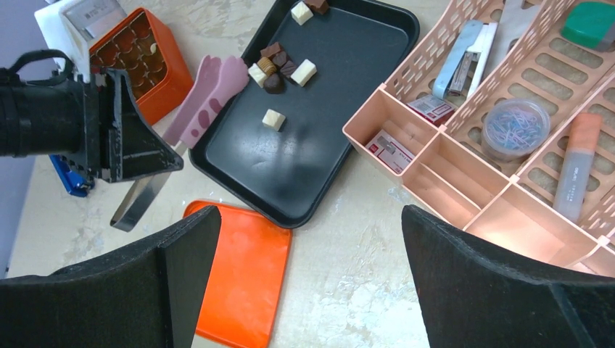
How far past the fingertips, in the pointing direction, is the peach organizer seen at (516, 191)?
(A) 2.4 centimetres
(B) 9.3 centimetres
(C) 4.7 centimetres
B
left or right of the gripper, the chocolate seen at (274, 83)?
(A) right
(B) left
B
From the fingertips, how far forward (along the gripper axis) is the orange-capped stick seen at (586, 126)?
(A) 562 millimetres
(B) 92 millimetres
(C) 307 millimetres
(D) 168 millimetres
D
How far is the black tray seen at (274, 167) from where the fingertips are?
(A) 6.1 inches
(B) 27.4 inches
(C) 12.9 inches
C
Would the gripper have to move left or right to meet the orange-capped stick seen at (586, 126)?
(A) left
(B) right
B
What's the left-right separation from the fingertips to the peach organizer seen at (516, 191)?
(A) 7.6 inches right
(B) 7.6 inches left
A
